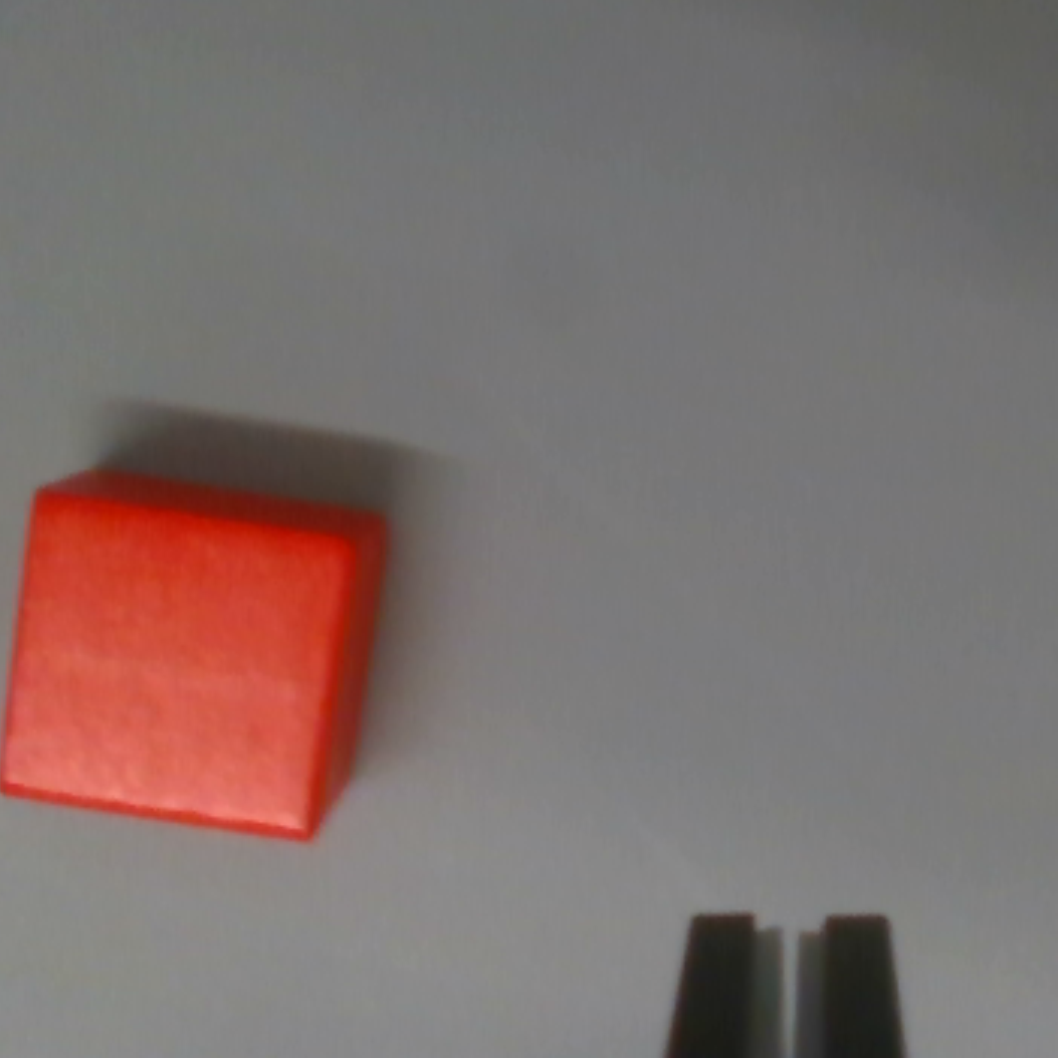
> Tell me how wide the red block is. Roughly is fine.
48 mm.
